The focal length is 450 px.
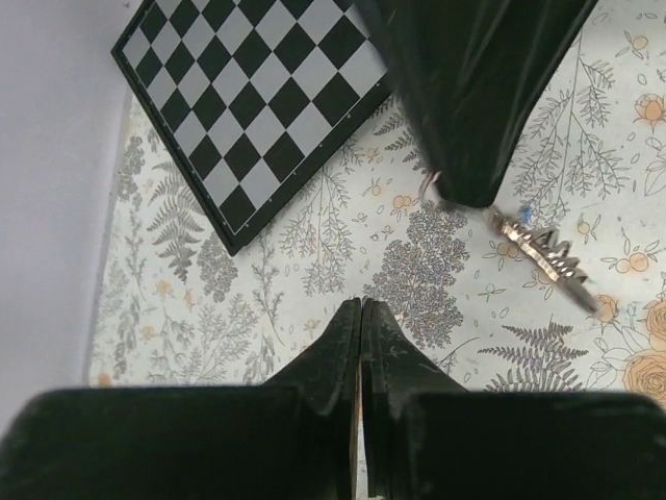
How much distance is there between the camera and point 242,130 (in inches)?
17.54

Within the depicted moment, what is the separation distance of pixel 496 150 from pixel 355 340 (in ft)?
0.220

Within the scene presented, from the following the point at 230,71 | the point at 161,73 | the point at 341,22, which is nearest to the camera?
the point at 341,22

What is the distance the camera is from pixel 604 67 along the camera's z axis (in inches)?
11.84

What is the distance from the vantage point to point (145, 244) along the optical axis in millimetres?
546

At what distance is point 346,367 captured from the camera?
87mm

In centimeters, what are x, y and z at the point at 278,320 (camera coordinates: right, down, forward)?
(-5.2, 6.8, 44.0)

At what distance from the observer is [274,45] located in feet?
1.408

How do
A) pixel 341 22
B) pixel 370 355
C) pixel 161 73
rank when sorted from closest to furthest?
pixel 370 355 → pixel 341 22 → pixel 161 73

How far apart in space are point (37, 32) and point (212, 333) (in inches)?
14.64

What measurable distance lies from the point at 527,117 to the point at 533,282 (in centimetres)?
22.6

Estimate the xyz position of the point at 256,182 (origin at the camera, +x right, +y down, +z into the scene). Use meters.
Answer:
(-0.071, -0.064, 0.434)

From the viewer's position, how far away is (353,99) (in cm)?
38.3

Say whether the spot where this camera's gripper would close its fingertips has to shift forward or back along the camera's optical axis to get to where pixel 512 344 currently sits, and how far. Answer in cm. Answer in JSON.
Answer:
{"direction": "forward", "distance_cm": 17.7}

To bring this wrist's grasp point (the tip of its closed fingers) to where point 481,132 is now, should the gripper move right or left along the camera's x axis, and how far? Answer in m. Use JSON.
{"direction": "right", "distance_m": 0.029}

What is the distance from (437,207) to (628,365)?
17.8 centimetres

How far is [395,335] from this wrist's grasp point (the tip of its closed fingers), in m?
0.042

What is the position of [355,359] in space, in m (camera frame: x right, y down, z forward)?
(0.005, 0.023, 0.092)

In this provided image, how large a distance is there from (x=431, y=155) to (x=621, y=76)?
0.857 feet

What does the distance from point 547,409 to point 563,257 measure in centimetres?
31.7

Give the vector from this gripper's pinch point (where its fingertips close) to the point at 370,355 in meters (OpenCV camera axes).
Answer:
(-0.004, 0.002, -0.055)

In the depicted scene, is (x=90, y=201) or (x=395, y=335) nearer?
(x=395, y=335)

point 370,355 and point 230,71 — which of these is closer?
point 370,355

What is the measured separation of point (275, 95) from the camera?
16.78 inches

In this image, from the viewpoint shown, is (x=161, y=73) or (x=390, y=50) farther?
(x=161, y=73)

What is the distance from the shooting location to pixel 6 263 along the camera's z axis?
52.7cm

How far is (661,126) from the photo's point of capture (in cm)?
28.1
